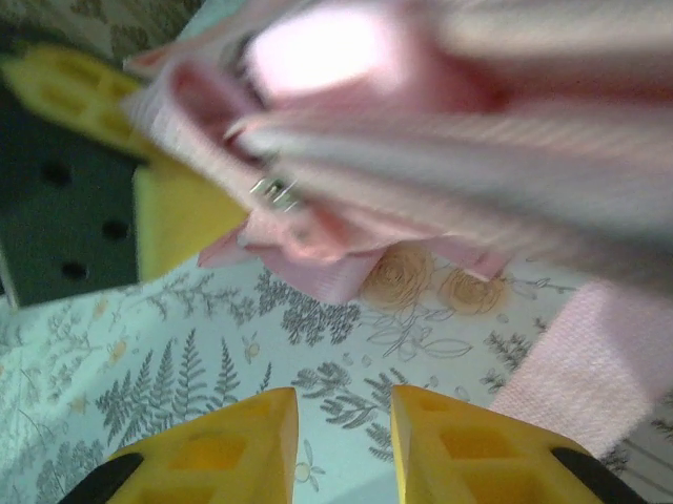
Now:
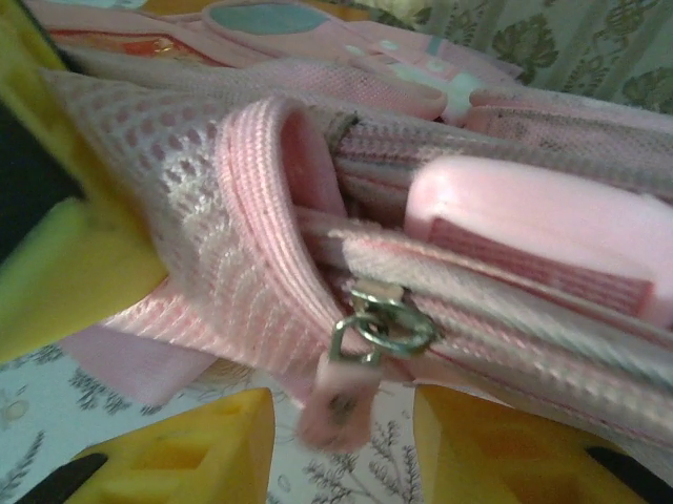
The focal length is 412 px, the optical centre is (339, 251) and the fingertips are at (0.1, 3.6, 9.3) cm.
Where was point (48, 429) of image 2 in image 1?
[273, 362]
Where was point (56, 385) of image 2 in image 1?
[273, 329]
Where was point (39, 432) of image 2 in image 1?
[268, 364]
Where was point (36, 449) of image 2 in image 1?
[269, 376]
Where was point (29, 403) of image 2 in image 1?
[260, 344]
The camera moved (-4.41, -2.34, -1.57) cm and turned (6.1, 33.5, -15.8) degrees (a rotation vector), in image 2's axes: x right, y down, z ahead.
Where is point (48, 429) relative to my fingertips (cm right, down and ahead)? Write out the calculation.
Same point in image 1: (273, 362)
Lens distortion: small
With the camera's turn undone = (273, 362) rotated by (-6.1, -33.5, 15.8) degrees = (-102, 389)
Parallax in x = -102 - 48 = -150 px
Pixels from centre = -102 - 339 = -441 px
Depth = (focal length * move right - pixels from centre * move ahead) / parallax = (412 * (-4.41) - (-441) * (-1.57)) / (-150) = (-1816.92 - 692.37) / (-150) = -2509.29 / (-150) = 16.7 cm
Right of the camera ~ -12.0 cm
Down from the camera ~ 7.3 cm
Offset = (right, down, depth) - fingertips = (-12.0, 7.3, 16.7) - (0.1, 3.6, 9.3) = (-12.1, 3.7, 7.4) cm
Between the fingers? no
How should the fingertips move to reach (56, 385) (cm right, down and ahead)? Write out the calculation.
Same point in image 1: (273, 329)
Lens distortion: small
With the camera's turn undone = (273, 329) rotated by (-6.1, -33.5, 15.8) degrees = (-83, 342)
Parallax in x = -83 - 56 = -139 px
Pixels from centre = -83 - 339 = -422 px
Depth = (focal length * move right - pixels from centre * move ahead) / parallax = (412 * (-4.41) - (-422) * (-1.57)) / (-139) = (-1816.92 - 662.54) / (-139) = -2479.46 / (-139) = 17.8 cm
Right of the camera ~ -12.4 cm
Down from the camera ~ 5.9 cm
Offset = (right, down, depth) - fingertips = (-12.4, 5.9, 17.8) - (0.1, 3.6, 9.3) = (-12.5, 2.3, 8.5) cm
Between the fingers? no
